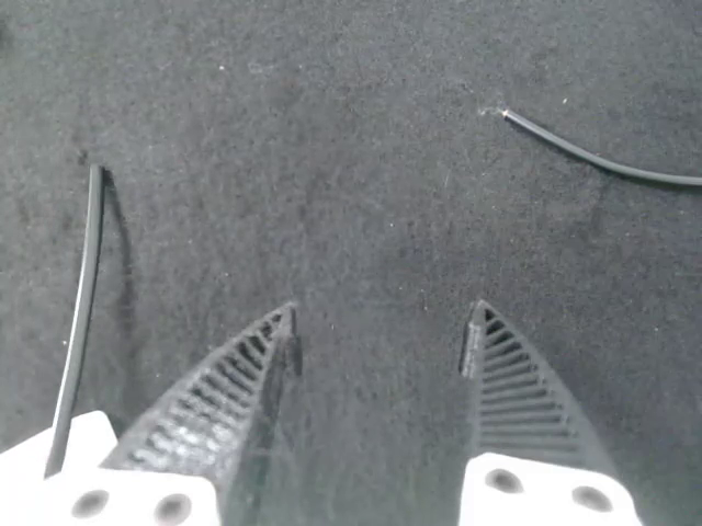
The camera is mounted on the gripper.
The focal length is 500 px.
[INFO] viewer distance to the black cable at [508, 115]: 6.5 in
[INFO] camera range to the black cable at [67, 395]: 7.0 in
